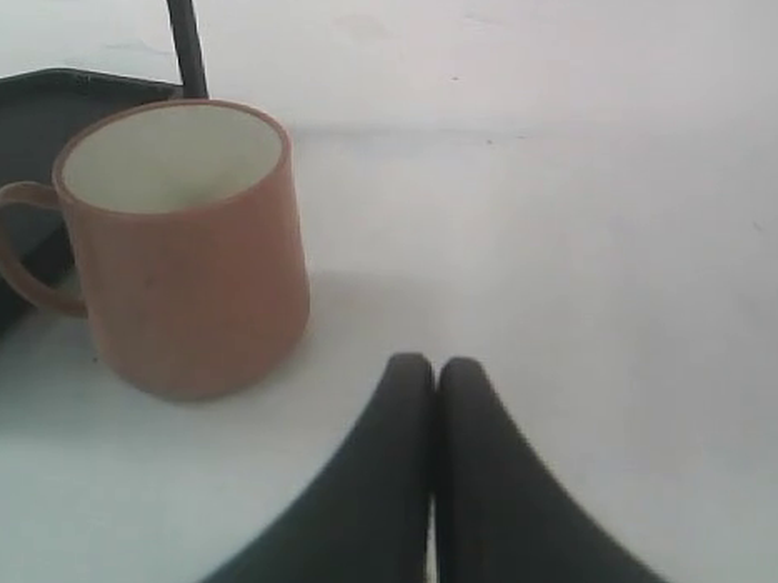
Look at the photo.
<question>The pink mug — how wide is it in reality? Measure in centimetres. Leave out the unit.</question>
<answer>11.3</answer>
